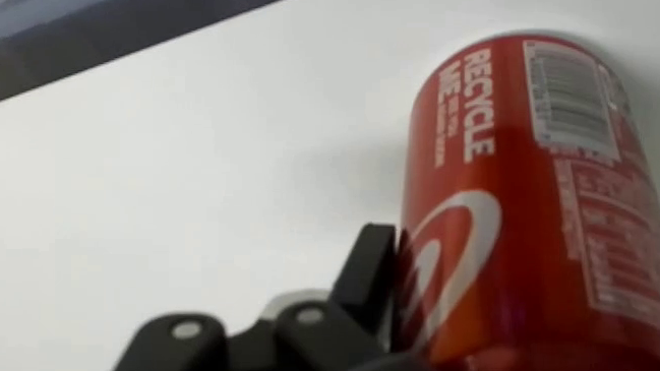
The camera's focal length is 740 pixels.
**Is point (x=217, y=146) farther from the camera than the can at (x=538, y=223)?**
Yes.

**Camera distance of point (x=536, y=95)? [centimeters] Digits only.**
15.5

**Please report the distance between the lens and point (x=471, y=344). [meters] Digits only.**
0.120

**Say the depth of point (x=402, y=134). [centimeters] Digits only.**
19.9

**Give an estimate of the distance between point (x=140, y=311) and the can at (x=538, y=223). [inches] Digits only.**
7.1

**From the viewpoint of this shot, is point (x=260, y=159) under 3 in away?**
No.

